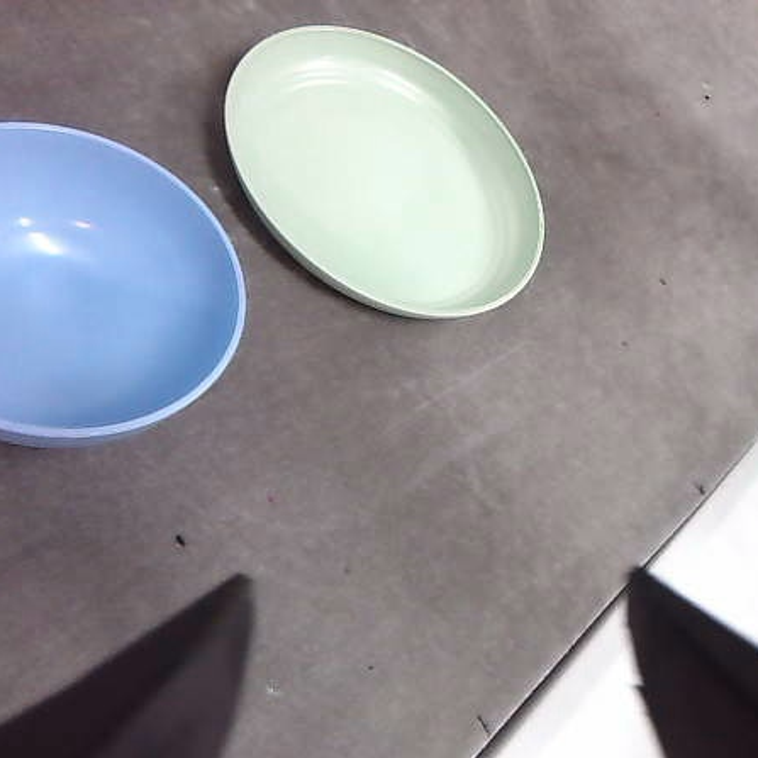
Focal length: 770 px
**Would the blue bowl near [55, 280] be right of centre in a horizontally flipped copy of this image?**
yes

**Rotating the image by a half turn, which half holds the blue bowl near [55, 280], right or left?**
right

